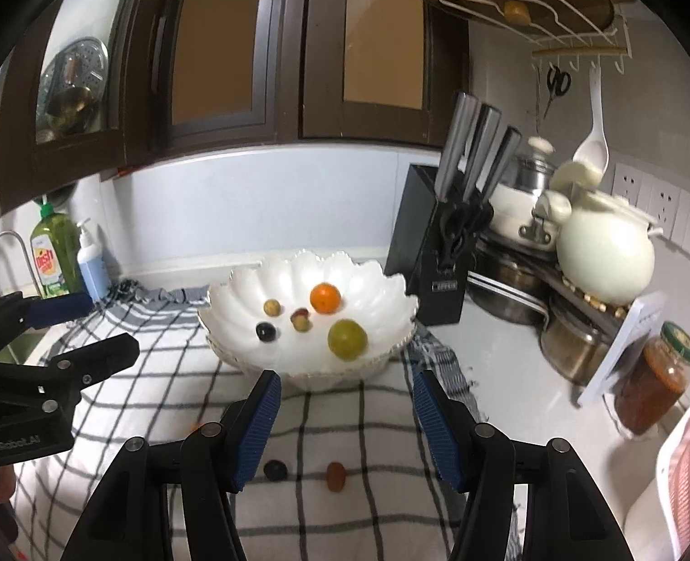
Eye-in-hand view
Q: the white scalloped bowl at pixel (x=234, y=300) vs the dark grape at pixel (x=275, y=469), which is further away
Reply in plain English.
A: It's the white scalloped bowl.
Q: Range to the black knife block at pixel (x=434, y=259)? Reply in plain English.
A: The black knife block at pixel (x=434, y=259) sits about 378 mm away.
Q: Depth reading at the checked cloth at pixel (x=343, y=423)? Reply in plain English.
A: The depth is 263 mm.
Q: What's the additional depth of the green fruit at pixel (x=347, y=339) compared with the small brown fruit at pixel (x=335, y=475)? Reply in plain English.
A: That's about 121 mm.
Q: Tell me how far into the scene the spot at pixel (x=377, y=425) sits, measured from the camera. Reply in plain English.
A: The spot at pixel (x=377, y=425) sits about 261 mm away.
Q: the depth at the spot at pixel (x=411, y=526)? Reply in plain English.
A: Approximately 160 mm.
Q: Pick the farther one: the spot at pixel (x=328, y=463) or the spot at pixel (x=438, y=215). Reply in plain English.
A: It would be the spot at pixel (x=438, y=215).
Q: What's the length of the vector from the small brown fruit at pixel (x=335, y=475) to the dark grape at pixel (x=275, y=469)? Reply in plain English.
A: Roughly 54 mm in a straight line.
